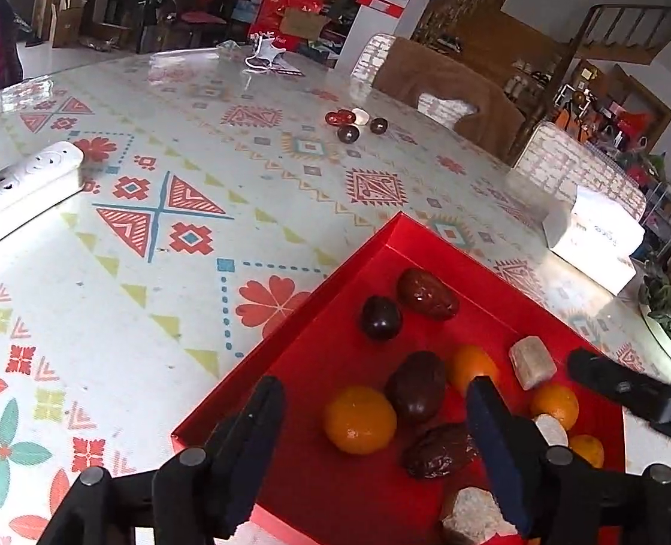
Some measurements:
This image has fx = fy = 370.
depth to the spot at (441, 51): 124.5 inches
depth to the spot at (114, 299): 7.3 inches
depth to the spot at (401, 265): 11.5 inches
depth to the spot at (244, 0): 107.6 inches
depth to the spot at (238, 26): 112.8 inches
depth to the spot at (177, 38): 99.0 inches
